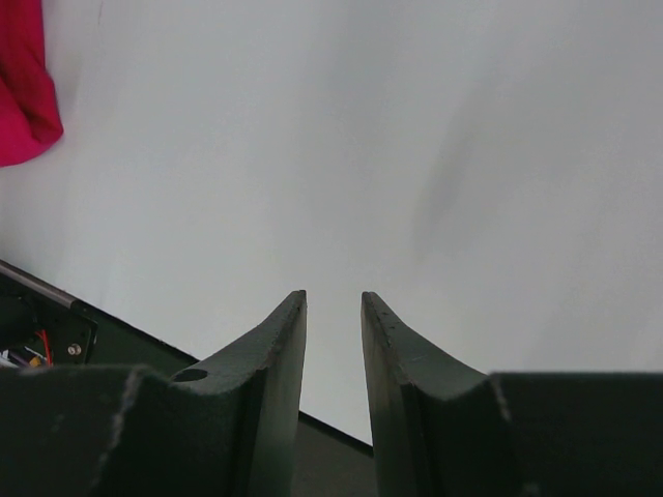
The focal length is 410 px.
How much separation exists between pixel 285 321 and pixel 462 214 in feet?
0.92

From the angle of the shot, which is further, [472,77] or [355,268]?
[355,268]

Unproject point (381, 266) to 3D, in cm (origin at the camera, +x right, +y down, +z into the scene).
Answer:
(4.3, 1.4, 38.1)

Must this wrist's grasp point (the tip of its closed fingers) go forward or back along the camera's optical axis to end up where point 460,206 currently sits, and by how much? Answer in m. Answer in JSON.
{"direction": "forward", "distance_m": 0.205}

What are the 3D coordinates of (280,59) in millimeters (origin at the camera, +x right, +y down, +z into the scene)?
(-52, -179, 375)

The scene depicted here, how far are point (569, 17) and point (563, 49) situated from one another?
0.02 meters

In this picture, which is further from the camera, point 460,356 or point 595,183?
point 460,356

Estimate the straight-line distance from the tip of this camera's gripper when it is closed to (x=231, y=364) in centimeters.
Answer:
7.3

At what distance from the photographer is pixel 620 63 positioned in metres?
0.31

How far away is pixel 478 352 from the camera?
1.213 ft

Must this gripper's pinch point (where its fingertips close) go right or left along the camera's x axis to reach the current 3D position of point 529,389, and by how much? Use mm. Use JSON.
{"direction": "right", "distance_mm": 17}

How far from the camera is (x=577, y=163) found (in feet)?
1.07

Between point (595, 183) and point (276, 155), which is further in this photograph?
point (276, 155)

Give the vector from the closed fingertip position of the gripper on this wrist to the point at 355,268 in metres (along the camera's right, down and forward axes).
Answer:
(0.020, -0.001, 0.238)

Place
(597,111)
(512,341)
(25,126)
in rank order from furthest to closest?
(25,126), (512,341), (597,111)

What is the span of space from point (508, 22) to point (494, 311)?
0.792 ft

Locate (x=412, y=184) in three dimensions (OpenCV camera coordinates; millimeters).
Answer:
(68, -60, 362)

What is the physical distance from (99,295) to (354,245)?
313mm

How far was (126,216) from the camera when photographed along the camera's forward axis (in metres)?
0.45

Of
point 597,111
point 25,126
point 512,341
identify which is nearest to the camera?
point 597,111

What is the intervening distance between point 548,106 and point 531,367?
0.735 feet

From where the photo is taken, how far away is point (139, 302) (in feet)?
1.51

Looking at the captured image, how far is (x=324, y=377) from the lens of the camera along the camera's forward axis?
0.41m

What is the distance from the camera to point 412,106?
351mm

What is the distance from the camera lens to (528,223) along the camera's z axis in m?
0.34

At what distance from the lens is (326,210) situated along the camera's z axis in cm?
38.6

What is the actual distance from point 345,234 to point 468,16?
21.1 centimetres
